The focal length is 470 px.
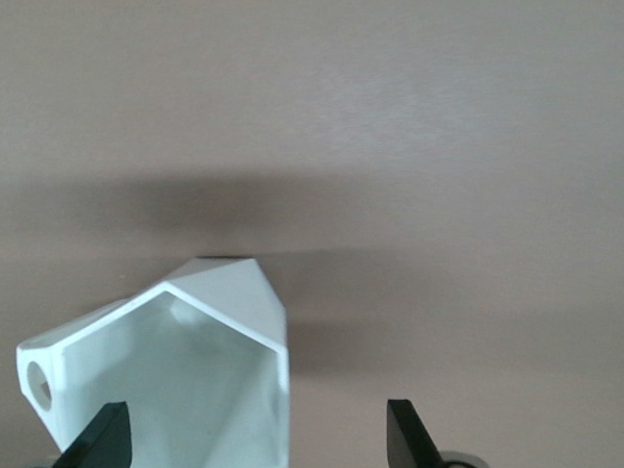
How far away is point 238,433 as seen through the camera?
17.3cm

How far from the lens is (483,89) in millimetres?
231

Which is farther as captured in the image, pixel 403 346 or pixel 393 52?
pixel 403 346

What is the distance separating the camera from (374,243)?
0.244 meters

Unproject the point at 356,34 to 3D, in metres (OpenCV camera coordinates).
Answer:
(0.021, -0.097, 0.228)

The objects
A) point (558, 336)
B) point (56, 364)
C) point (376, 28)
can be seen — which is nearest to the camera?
point (56, 364)

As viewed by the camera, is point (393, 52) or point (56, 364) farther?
point (393, 52)

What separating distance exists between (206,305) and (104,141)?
0.135 meters

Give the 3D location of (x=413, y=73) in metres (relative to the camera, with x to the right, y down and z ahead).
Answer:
(0.049, -0.078, 0.230)

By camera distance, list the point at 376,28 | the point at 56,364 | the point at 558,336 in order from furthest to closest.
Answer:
the point at 558,336
the point at 376,28
the point at 56,364

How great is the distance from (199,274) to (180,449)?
67 mm

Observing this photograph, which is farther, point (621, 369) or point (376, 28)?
point (621, 369)

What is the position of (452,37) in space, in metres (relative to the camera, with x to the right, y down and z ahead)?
(0.067, -0.095, 0.228)

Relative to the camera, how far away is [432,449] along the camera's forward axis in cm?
11.8

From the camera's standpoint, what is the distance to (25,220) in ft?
0.800

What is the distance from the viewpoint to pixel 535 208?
24.0cm

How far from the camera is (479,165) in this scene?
0.237 m

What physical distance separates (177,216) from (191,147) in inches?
1.44

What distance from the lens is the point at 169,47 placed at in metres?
0.229

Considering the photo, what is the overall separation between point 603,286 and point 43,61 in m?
0.311

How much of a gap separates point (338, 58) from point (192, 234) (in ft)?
0.382

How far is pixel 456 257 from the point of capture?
0.245 m
